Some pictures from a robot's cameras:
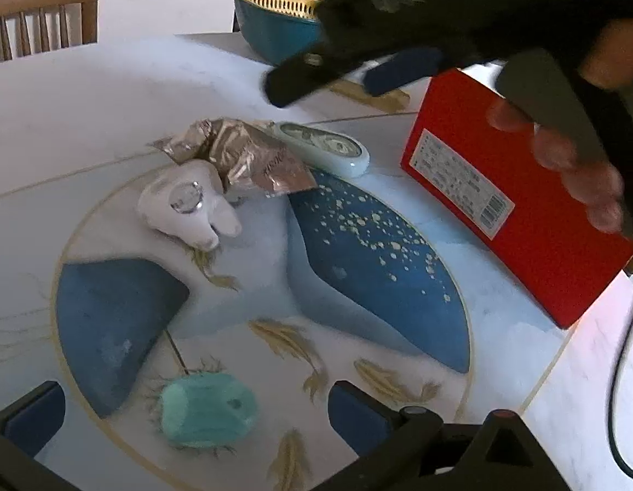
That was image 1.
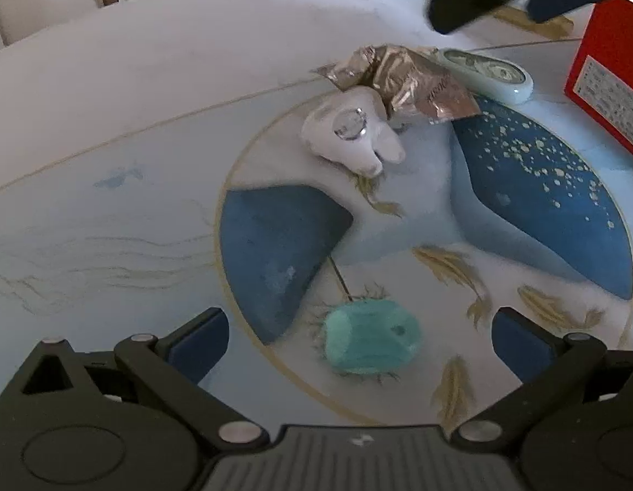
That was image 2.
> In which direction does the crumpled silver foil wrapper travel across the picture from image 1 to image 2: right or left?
Right.
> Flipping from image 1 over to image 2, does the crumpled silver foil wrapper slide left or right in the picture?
Right.
